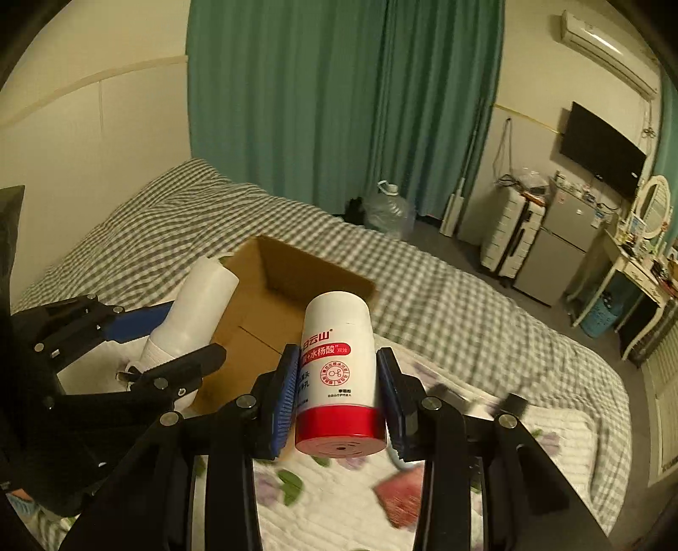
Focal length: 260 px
In the actual world, point column 185, row 262 is how far from point column 415, row 85?
A. 80.2 inches
B. 115.3 inches
-> A
What's the distance from my viewpoint to point column 185, row 262?
A. 27.0 inches
B. 16.5 inches
C. 44.3 inches
-> B
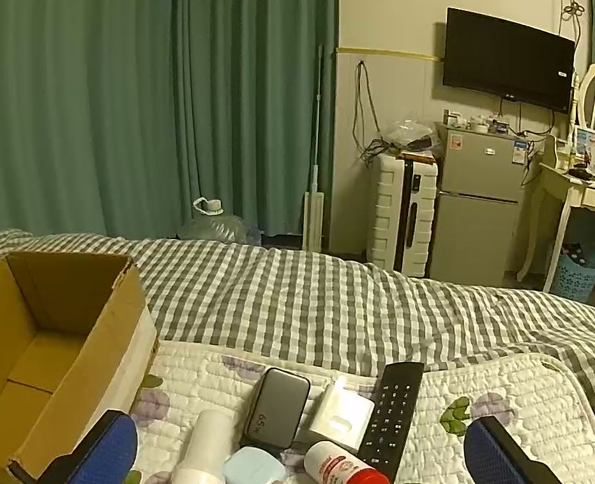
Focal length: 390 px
In the actual world, point column 401, row 187 is how far from point column 115, row 192?
A. 91.2 inches
B. 166.7 inches
C. 27.3 inches
D. 49.9 inches
-> D
What's the distance from my viewpoint to point column 523, row 223?
A. 41.7 inches
B. 74.3 inches
C. 23.4 inches
D. 13.1 inches
-> B
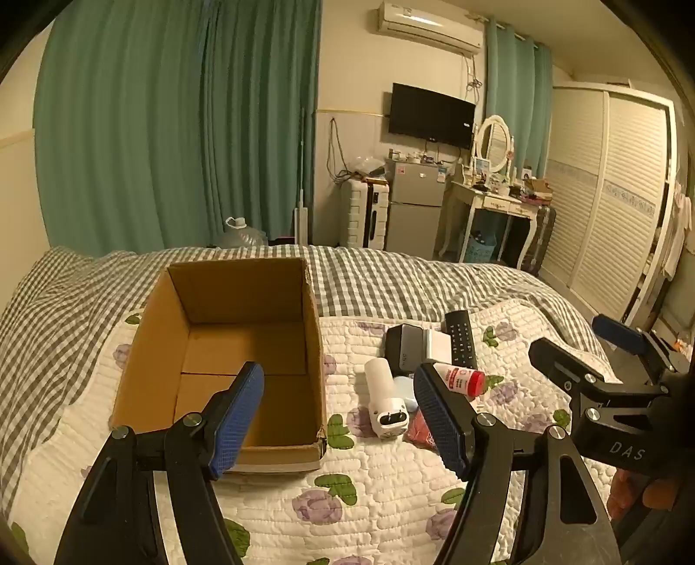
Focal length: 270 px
In the actual world, point column 200, row 248 is how far from point column 168, row 141?
A. 16.8 inches
B. 87.3 inches
C. 50.4 inches
D. 29.1 inches
-> C
What's the distance from my viewpoint to point column 246, row 177?
A. 49.1 inches
B. 75.5 inches
-> B
